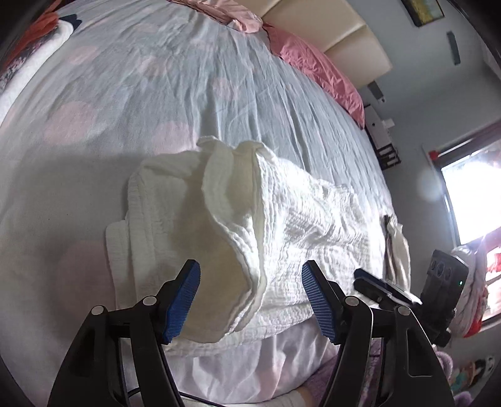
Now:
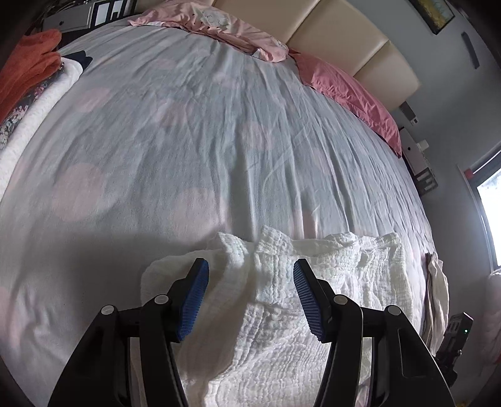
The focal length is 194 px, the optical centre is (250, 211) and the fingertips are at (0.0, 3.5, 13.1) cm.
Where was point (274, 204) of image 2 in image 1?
[238, 140]
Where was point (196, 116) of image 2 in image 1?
[174, 70]
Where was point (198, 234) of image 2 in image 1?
[175, 152]
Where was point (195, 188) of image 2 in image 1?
[173, 121]
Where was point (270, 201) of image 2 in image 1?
[234, 137]
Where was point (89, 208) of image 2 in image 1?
[80, 134]
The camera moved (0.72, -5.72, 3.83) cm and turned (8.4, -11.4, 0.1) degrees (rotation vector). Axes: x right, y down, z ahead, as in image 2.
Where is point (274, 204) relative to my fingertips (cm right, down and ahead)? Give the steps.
Match in image 1: (238, 140)
Lens distortion: too large to triangulate
Estimated depth ≈ 25.3 cm
Right of the camera = (x - centre x) × depth / focal length = (274 - 250) × 25.3 / 194 = 3.1 cm
Down from the camera = (y - centre y) × depth / focal length = (204 - 211) × 25.3 / 194 = -0.9 cm
From the fingertips = (right, down, depth) - fingertips = (3.1, -0.9, 25.3) - (0.0, 3.5, 13.1) = (3.1, -4.4, 12.2) cm
Would closing now pinch that exact spot? no
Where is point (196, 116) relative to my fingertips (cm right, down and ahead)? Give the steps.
Match in image 1: (174, 70)
Lens distortion: too large to triangulate
Estimated depth ≈ 26.4 cm
Right of the camera ≈ -8.3 cm
Down from the camera ≈ -14.6 cm
From the fingertips = (right, down, depth) - fingertips = (-8.3, -14.6, 26.4) - (0.0, 3.5, 13.1) = (-8.3, -18.1, 13.3) cm
Would closing now pinch that exact spot? no
